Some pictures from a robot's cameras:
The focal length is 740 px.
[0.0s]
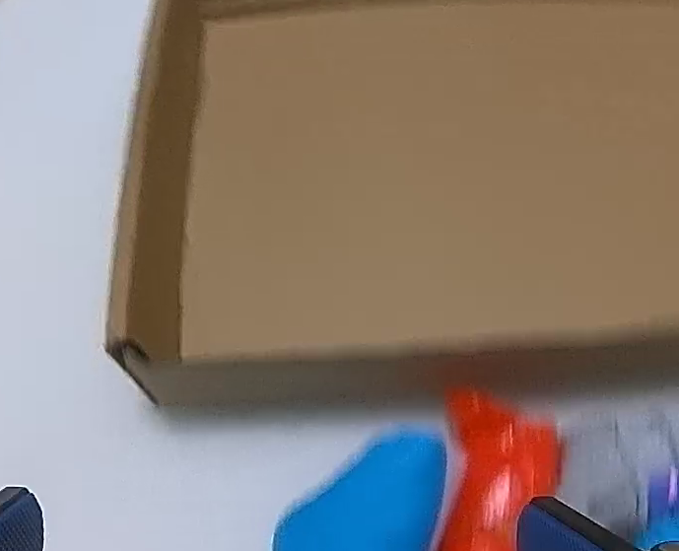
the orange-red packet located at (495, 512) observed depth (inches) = 8
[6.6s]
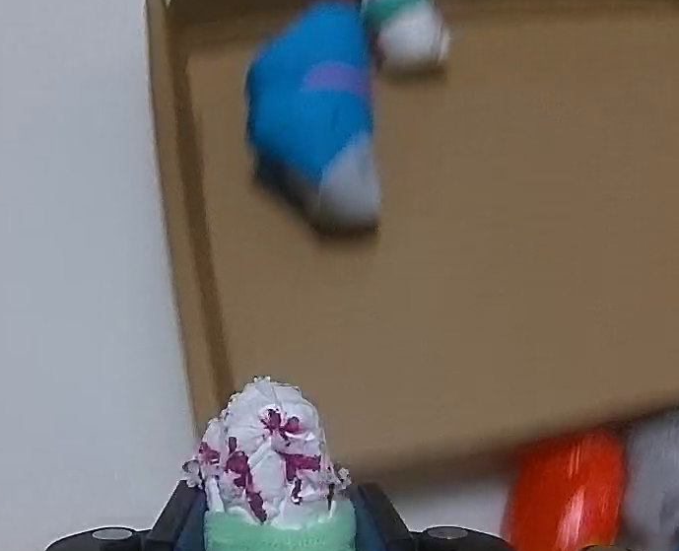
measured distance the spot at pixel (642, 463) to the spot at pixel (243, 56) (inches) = 9
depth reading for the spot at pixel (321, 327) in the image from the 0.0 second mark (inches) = 10
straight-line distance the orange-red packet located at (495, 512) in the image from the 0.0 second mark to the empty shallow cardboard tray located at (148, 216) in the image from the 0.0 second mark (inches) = 6
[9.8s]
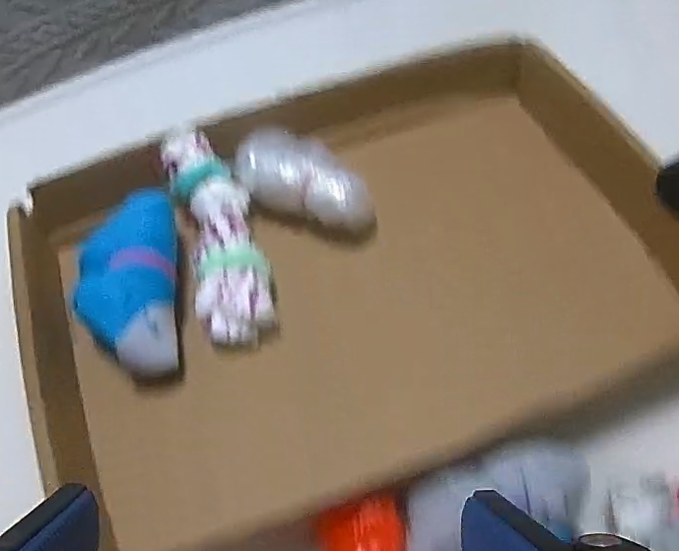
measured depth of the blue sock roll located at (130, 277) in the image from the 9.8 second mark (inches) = 13
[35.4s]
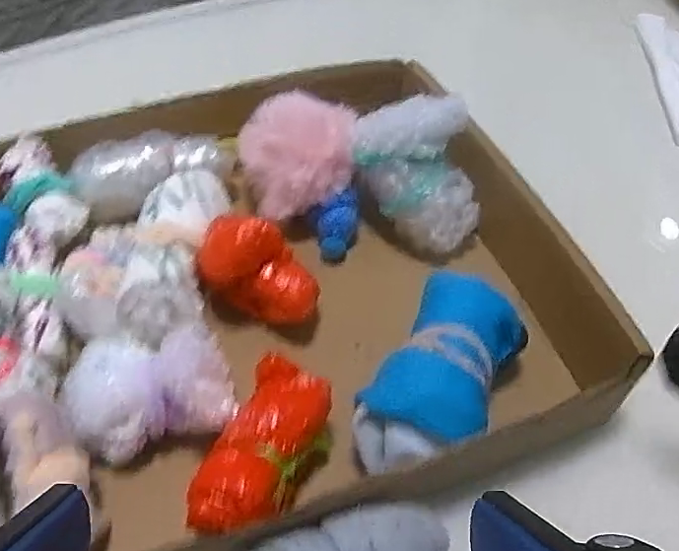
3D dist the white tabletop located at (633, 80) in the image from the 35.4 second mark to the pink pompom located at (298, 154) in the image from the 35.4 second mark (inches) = 12
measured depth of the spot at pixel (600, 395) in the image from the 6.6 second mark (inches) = 10
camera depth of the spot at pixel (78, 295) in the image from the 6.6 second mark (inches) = 10
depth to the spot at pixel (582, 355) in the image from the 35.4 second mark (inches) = 12
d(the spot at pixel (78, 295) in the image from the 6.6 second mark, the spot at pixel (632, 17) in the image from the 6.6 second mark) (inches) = 11
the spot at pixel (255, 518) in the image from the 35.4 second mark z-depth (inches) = 9
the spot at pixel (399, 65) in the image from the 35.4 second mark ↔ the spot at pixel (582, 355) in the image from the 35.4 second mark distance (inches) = 8
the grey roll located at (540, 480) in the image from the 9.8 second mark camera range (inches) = 10
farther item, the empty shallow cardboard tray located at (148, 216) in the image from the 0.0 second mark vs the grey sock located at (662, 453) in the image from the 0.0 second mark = empty shallow cardboard tray
